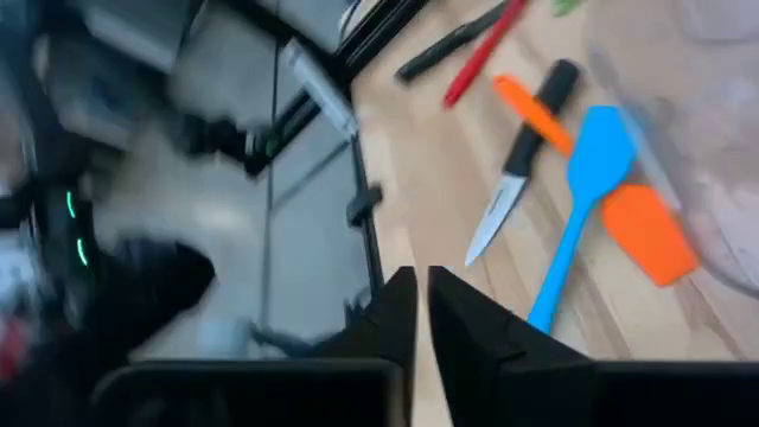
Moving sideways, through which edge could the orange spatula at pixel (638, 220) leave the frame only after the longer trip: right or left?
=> left
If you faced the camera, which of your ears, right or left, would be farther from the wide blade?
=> right
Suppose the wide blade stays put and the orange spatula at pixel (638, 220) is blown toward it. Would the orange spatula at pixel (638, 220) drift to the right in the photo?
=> no
